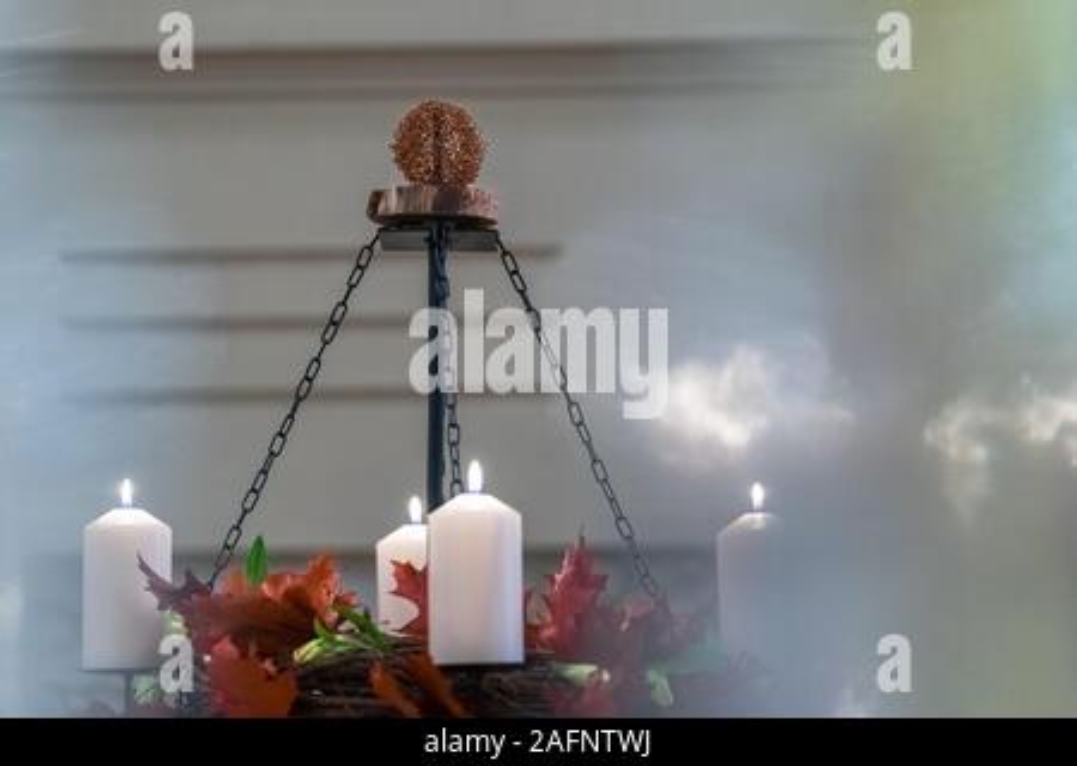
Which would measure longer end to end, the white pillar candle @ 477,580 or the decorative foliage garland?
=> the decorative foliage garland
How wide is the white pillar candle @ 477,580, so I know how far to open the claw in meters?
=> 0.06 m
